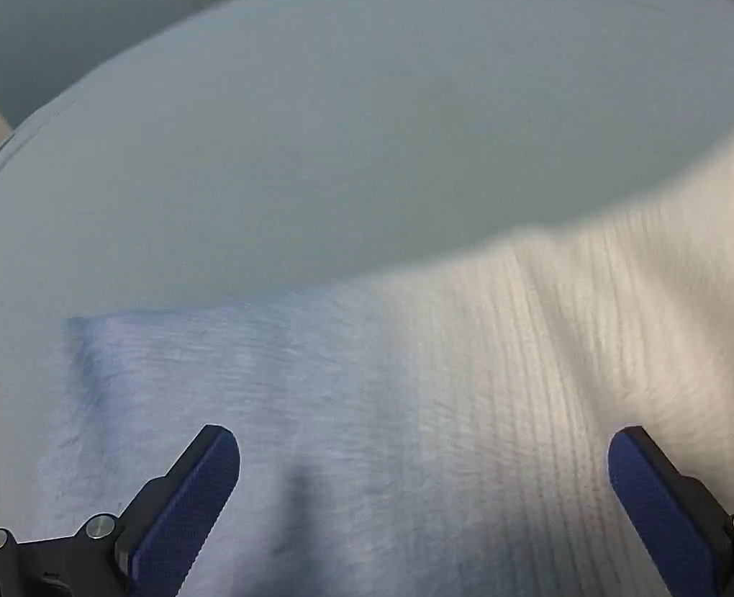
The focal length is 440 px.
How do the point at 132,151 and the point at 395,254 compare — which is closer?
the point at 395,254

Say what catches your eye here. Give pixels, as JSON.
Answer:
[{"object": "garment", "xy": [562, 413]}]

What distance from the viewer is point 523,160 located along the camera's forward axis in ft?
0.75

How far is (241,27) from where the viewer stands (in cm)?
42.6

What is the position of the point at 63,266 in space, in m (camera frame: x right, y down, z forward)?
(-0.231, -0.022, 0.276)

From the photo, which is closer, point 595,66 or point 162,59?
point 595,66

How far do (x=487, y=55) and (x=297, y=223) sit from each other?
0.649 feet

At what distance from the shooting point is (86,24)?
42.77 inches

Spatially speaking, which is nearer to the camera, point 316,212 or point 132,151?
point 316,212

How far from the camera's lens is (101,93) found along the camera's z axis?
45.3cm

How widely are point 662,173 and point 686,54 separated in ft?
0.59

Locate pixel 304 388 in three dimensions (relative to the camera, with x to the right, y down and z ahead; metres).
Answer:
(-0.026, 0.038, 0.182)

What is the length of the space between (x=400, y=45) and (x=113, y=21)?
56.44 inches

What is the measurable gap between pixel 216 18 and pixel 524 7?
39.2cm

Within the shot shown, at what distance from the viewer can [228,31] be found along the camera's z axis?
1.409 feet

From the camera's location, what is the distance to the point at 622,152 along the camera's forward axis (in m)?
0.22

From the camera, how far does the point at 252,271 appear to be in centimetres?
23.2

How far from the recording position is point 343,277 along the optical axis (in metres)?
0.22
